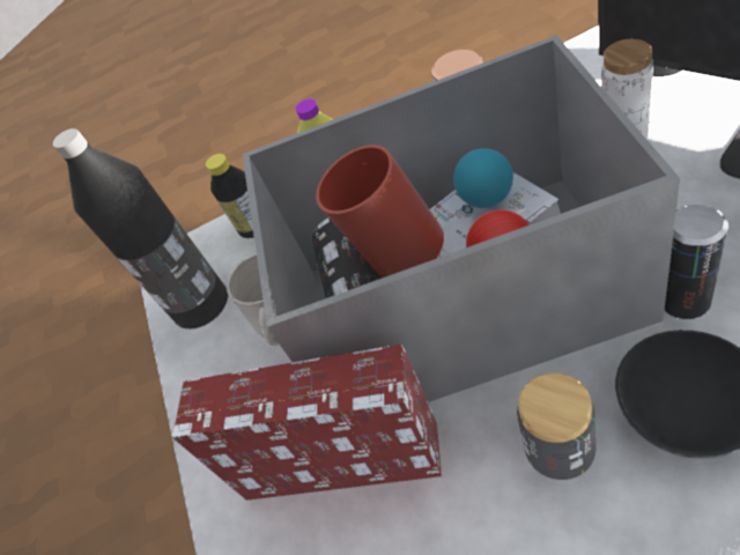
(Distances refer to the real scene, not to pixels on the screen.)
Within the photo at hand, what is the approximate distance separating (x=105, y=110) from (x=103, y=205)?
7.196 ft

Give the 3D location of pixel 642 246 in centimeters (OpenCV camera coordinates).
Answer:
(25.7, -2.9, 60.9)

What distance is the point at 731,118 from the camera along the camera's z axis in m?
0.87

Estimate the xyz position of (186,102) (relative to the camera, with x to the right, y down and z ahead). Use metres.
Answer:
(-0.720, -0.688, 2.535)

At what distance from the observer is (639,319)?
702 mm

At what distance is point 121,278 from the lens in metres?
1.99

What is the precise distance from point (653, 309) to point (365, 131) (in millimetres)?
376

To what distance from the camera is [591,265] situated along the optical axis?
0.61 metres

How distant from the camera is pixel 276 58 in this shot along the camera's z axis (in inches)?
100.50

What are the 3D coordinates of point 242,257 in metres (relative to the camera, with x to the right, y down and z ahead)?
(-0.191, -0.030, 0.967)

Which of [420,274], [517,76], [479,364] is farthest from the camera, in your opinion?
[517,76]

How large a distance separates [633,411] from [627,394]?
0.055 feet

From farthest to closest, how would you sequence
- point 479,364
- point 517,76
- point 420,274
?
1. point 517,76
2. point 479,364
3. point 420,274

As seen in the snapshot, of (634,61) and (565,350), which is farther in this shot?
(634,61)

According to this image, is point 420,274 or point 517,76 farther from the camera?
point 517,76

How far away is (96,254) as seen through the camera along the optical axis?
2.10m

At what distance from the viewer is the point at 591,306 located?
66.4 centimetres

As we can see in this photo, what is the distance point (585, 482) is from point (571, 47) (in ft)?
2.39

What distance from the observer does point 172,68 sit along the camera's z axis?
8.982ft

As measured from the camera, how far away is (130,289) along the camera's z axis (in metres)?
1.95

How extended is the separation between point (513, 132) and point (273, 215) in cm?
31.4

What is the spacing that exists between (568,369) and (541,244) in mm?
200
